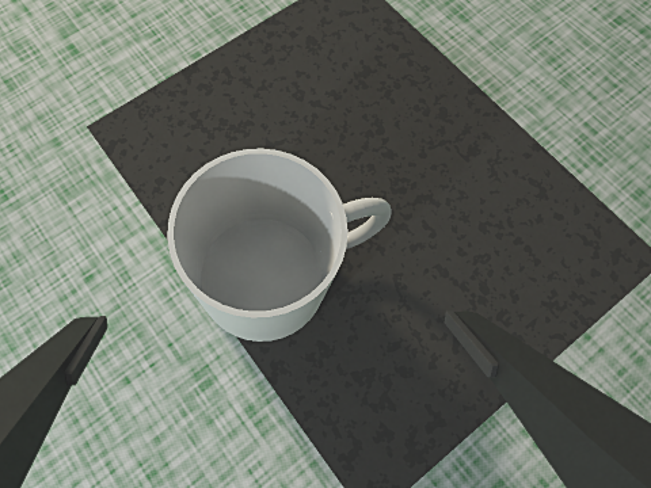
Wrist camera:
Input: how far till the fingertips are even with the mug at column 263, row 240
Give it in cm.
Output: 18.6
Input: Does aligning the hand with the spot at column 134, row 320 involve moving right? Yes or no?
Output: no
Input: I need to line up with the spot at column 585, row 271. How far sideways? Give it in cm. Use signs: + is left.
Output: -22.5
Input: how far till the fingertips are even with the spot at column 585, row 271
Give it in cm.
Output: 16.5
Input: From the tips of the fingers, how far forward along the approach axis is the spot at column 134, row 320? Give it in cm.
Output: 15.8
